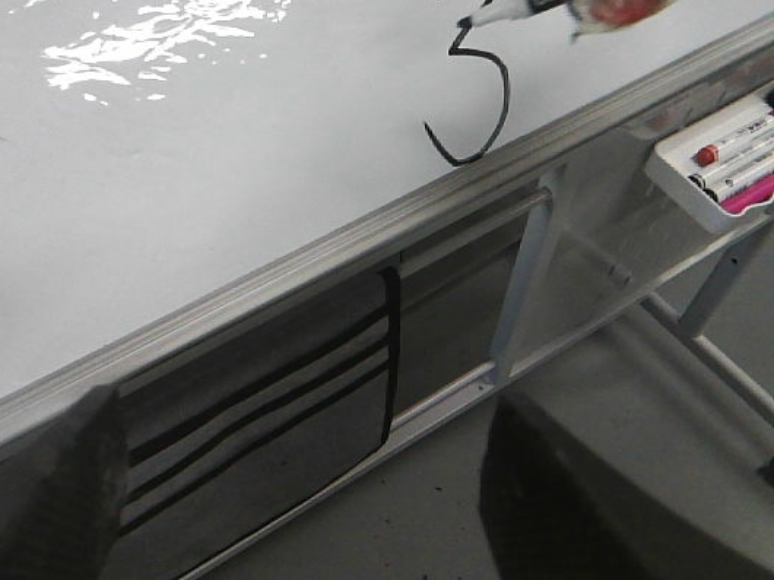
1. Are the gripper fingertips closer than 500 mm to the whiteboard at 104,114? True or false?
true
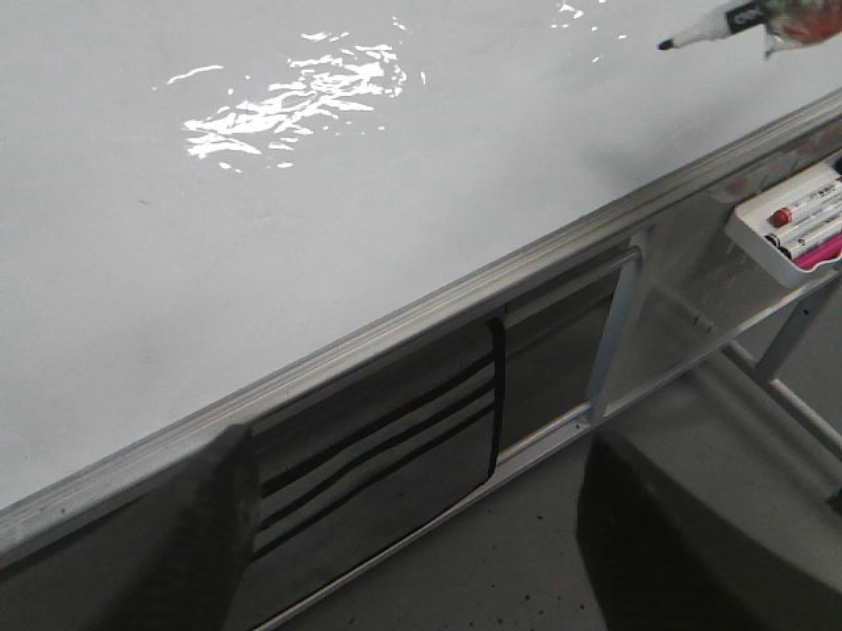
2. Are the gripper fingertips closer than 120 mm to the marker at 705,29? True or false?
false
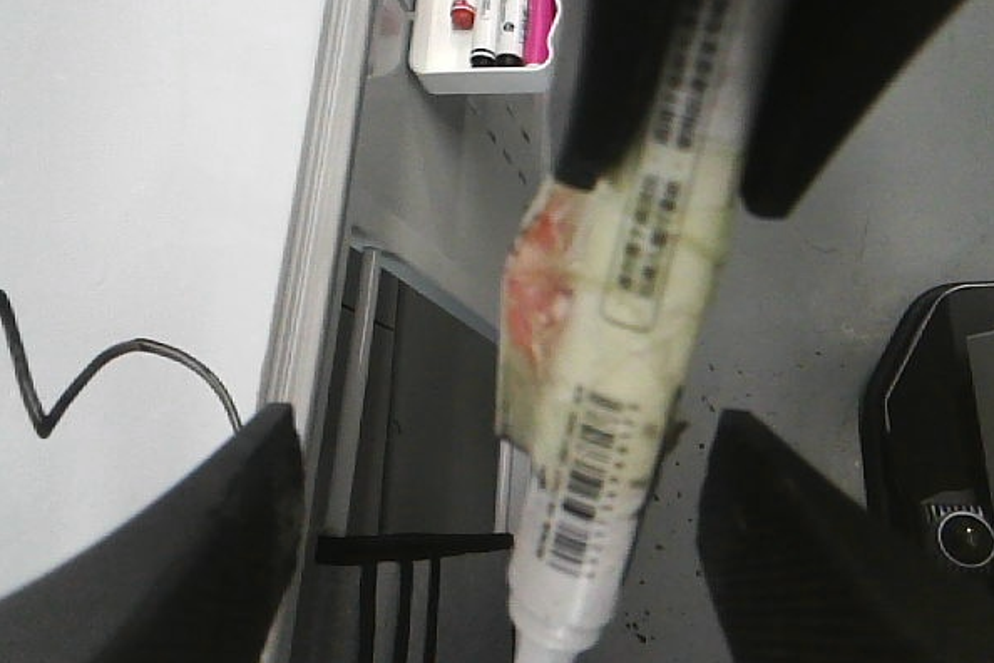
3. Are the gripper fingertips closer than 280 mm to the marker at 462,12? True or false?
false
